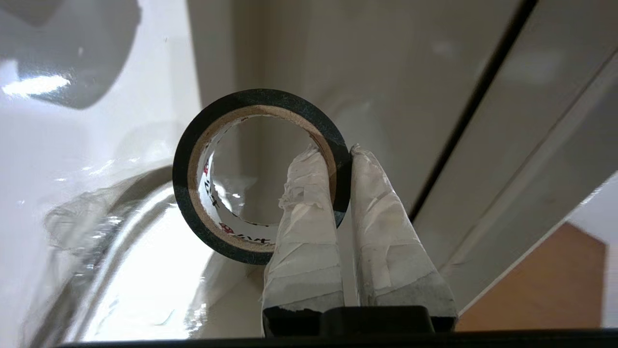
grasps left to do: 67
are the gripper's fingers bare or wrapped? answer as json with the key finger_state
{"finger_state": "wrapped"}
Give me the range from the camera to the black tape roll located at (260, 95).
121 mm
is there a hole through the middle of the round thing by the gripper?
yes, it has a hole through the middle.
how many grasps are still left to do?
there are 67 grasps left to do.
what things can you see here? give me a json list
["roll of black tape", "gripper fingers", "clear crinkled plastic", "shiny white surface"]
